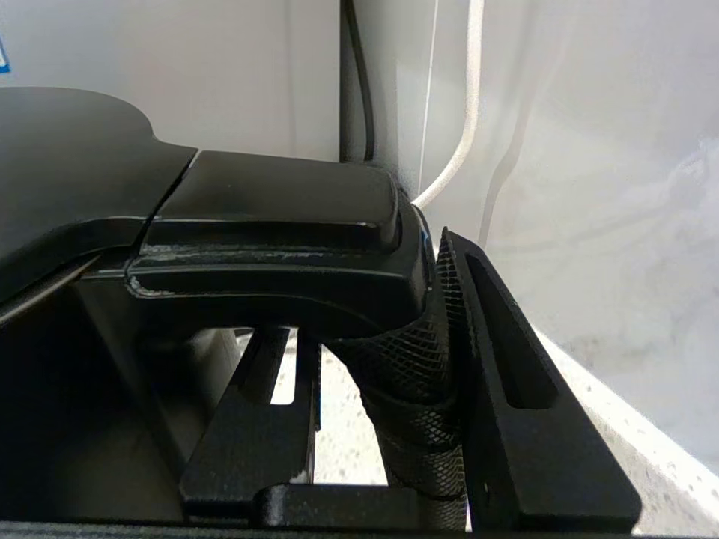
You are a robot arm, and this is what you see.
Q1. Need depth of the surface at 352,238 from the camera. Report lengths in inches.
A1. Looks like 3.3 inches.

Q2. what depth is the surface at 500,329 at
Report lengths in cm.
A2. 10.1 centimeters, roughly.

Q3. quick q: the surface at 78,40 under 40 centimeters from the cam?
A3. Yes.

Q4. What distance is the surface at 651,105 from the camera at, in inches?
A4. About 8.0 inches.

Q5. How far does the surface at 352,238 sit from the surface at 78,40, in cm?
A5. Around 29.4 centimeters, point to point.

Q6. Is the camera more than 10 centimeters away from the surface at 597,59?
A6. Yes.

